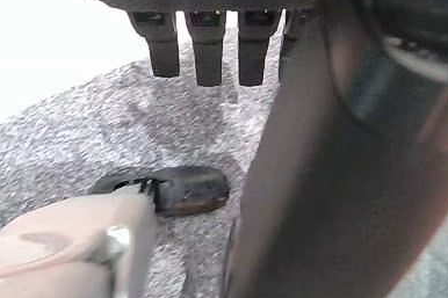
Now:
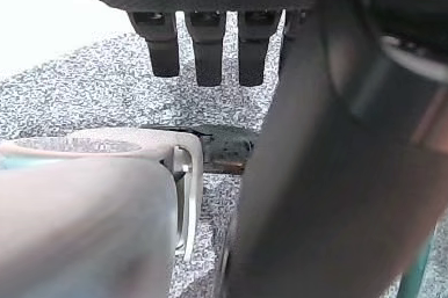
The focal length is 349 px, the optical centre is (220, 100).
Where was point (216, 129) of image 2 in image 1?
[177, 172]
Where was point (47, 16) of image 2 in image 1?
out of view
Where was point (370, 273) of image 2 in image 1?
on the gripper
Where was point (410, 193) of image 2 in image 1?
on the gripper
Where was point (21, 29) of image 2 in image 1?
out of view
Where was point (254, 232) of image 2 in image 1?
on the gripper
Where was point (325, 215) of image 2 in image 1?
on the gripper
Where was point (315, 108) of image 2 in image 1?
on the gripper
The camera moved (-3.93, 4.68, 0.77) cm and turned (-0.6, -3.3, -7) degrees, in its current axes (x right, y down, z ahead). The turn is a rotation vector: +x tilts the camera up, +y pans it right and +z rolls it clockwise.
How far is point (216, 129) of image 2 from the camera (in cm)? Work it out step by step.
Same point in image 1: (177, 172)
Lens distortion: small
Without the rotation = (177, 172) rotated by (0.6, 3.3, 7) degrees = (189, 163)
Disparity in y = 163 - 129 = 34 px
Pixels from centre = 163 - 100 = 63 px
Depth = (focal length * move down - pixels from centre * move ahead) / disparity = (349 * 4.68 - 63 * 0.77) / 34 = (1633.32 - 48.51) / 34 = 1584.81 / 34 = 46.6 cm
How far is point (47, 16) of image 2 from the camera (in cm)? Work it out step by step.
Same point in image 1: out of view, so can't triangulate
Depth ~ 48.8 cm
